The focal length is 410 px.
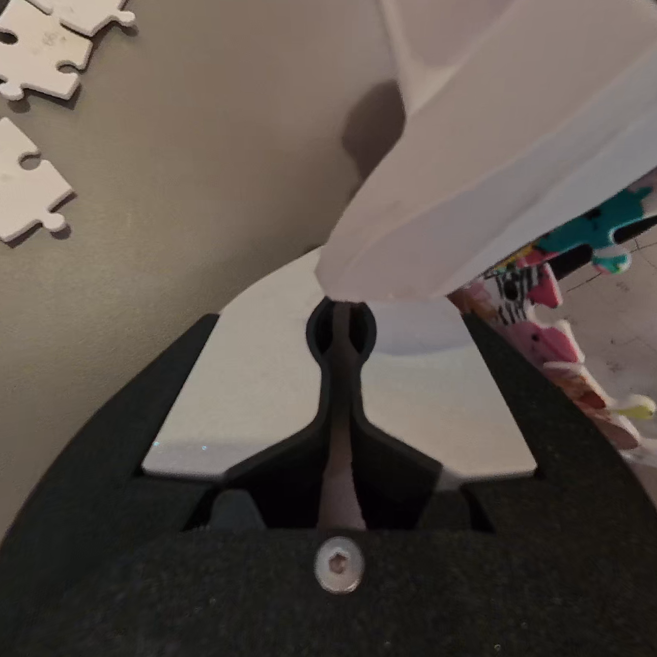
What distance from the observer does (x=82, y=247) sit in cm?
12.7

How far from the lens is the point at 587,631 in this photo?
0.154 feet

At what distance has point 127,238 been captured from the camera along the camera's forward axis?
13.1 cm

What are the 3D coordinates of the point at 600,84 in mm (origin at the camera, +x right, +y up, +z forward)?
(23, 21, 31)

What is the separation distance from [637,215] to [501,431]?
0.056 metres

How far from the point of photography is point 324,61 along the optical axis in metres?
0.163

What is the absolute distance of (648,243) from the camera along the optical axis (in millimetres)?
162

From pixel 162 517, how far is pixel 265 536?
0.054 ft

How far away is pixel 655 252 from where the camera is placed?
0.160m

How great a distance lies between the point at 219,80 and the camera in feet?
0.482

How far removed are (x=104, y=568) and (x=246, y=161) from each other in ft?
0.422

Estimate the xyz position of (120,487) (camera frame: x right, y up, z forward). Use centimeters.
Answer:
(-3.1, -2.3, 6.6)

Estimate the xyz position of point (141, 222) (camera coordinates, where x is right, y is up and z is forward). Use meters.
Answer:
(-0.061, 0.036, 0.133)

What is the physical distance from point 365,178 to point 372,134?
0.022 m

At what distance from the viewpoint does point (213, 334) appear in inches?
3.60

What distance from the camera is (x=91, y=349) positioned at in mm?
125
